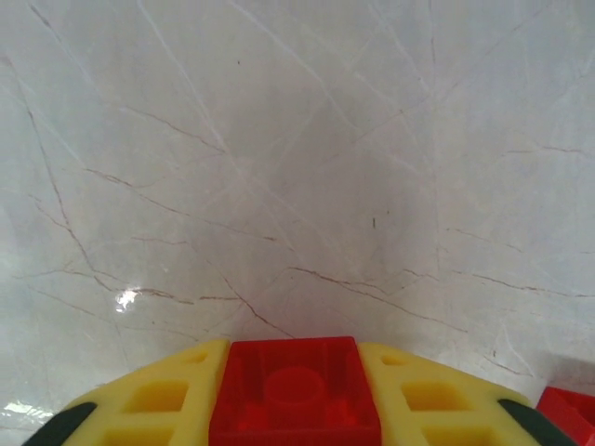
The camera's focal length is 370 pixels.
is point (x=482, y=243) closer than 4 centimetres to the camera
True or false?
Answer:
false
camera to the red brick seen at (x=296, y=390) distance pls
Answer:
7.9 centimetres
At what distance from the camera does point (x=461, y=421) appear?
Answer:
5.7 centimetres
